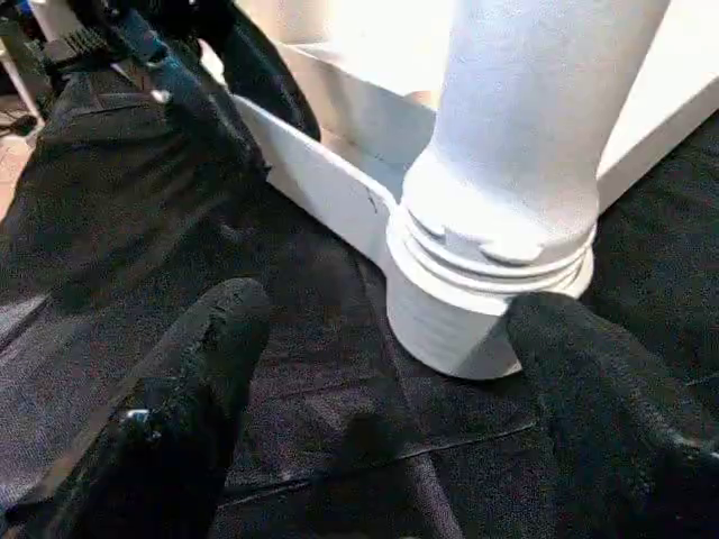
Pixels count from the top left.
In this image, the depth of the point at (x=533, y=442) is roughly 12.8 centimetres.
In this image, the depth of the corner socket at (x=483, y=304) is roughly 11.3 centimetres.
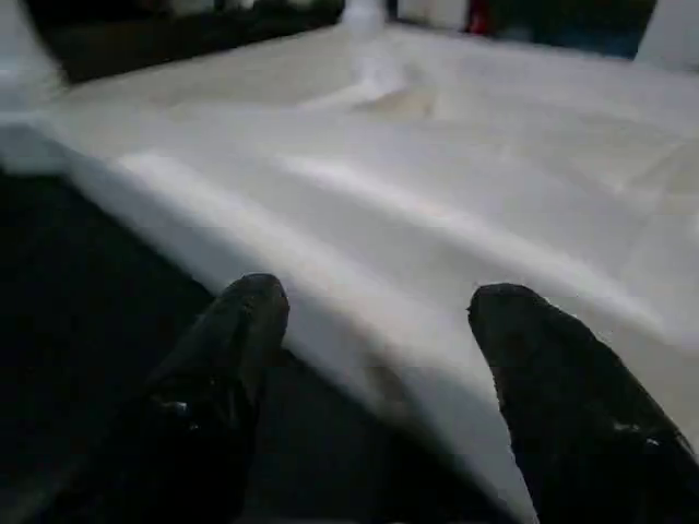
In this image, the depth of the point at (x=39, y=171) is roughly 27.4 centimetres.
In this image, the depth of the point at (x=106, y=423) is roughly 14.1 centimetres.
